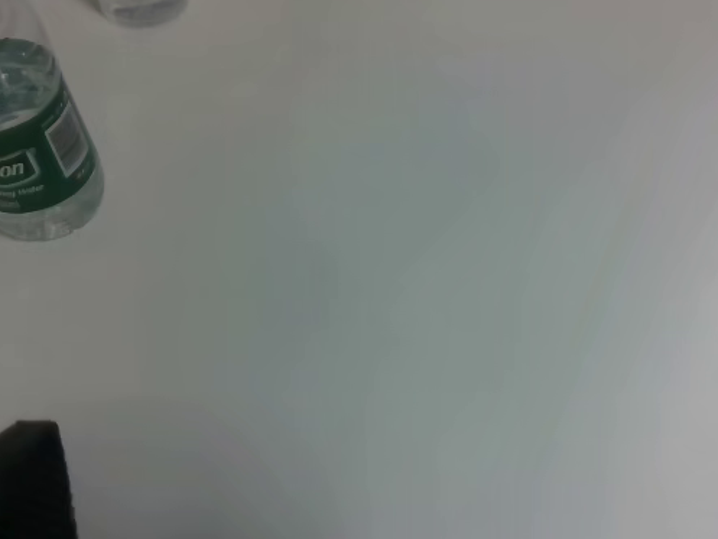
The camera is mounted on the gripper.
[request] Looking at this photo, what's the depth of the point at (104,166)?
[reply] about 0.457 m
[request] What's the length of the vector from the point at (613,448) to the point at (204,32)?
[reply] about 0.331 m
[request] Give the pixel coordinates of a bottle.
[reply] (9,146)
